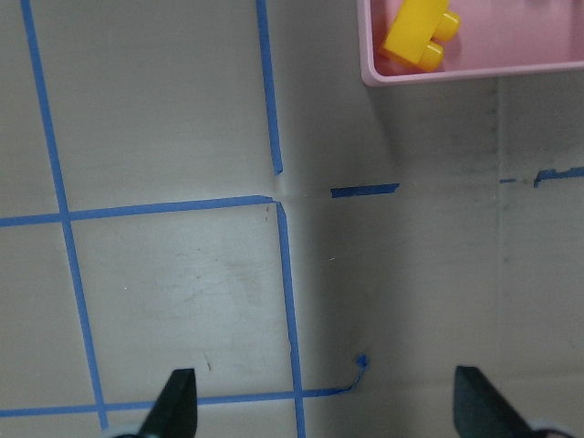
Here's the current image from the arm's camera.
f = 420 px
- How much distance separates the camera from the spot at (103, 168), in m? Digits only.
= 0.460
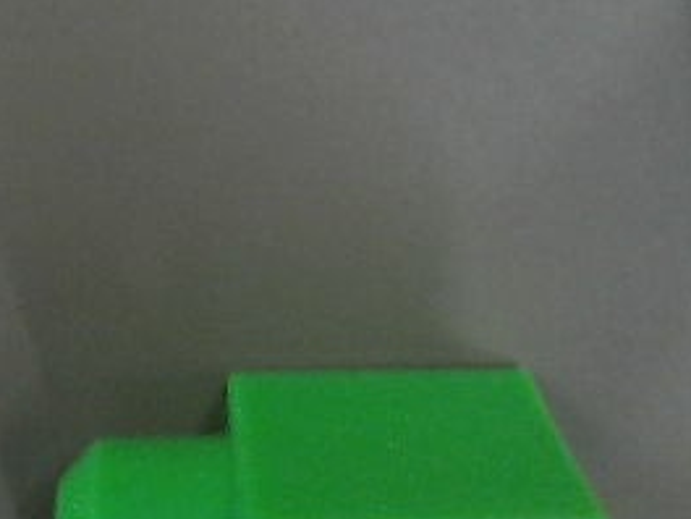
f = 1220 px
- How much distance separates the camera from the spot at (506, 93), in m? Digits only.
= 0.142
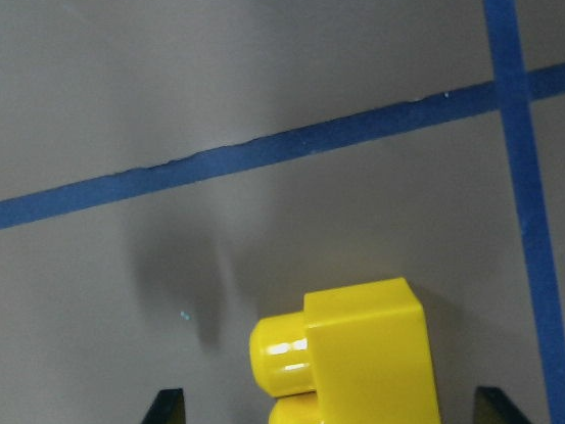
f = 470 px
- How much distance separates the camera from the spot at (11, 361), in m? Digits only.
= 0.186
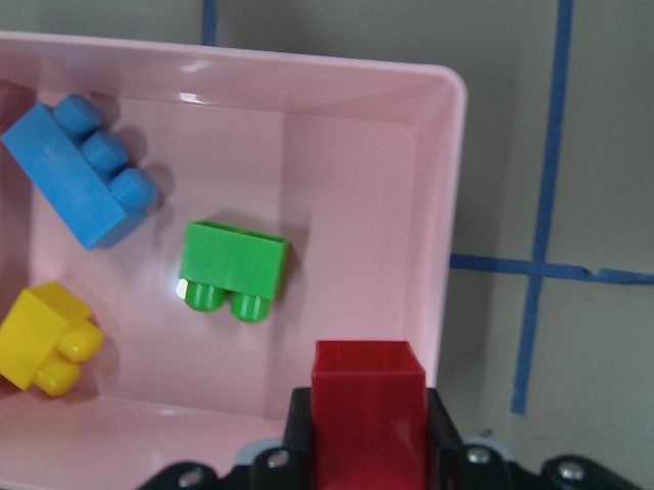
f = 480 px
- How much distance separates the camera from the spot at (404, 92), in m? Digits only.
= 0.256
